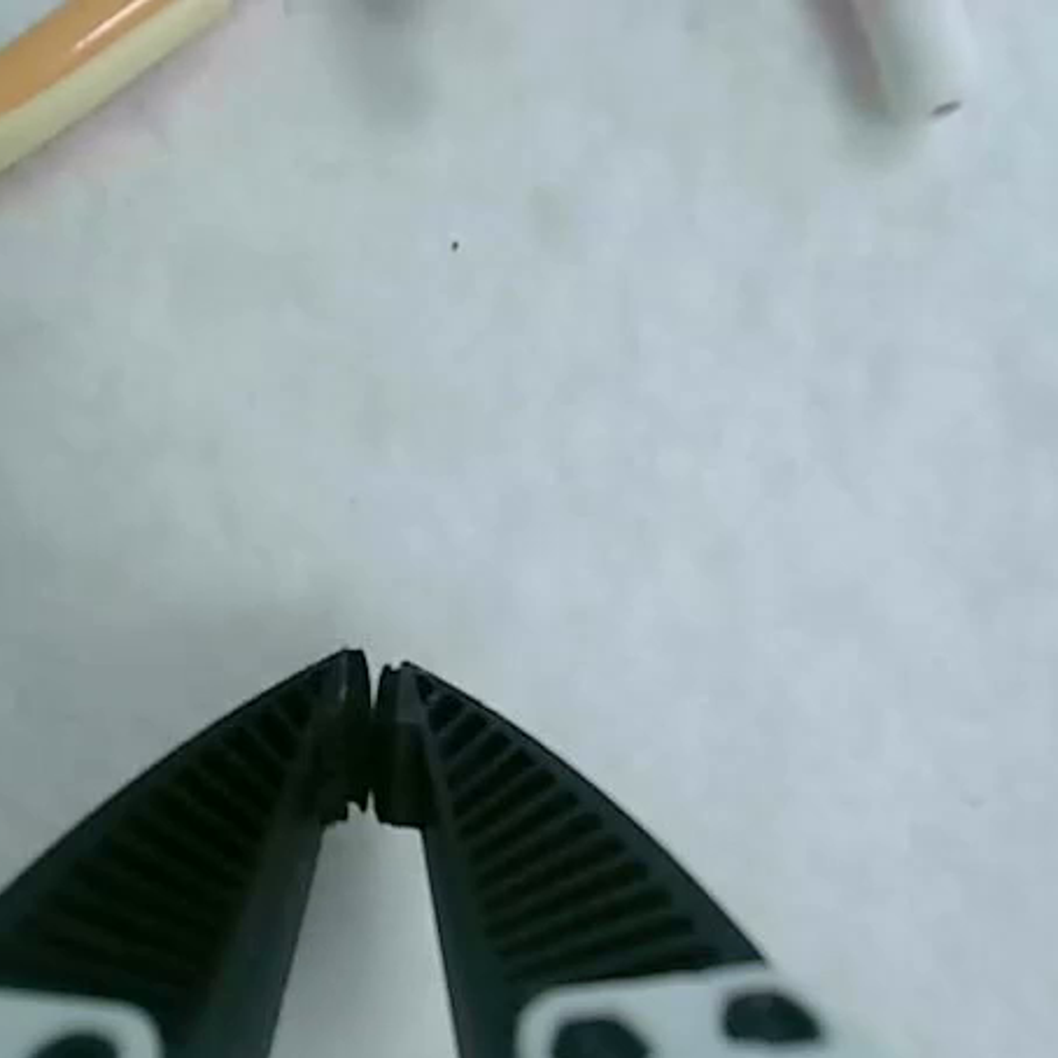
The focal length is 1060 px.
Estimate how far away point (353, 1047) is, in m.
0.140
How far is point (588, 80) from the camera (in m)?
0.151
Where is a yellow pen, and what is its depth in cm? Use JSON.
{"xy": [92, 47], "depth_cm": 14.3}
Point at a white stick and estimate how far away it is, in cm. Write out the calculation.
Position in the image: (919, 36)
Edges: (877, 59), (972, 59)
Apparent size = 972 - 877 = 95 px
Physical size ~ 1.3 cm
Distance from the camera = focal length * physical size / apparent size = 1060 * 1.3 / 95 = 14.5 cm
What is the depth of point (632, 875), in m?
0.095
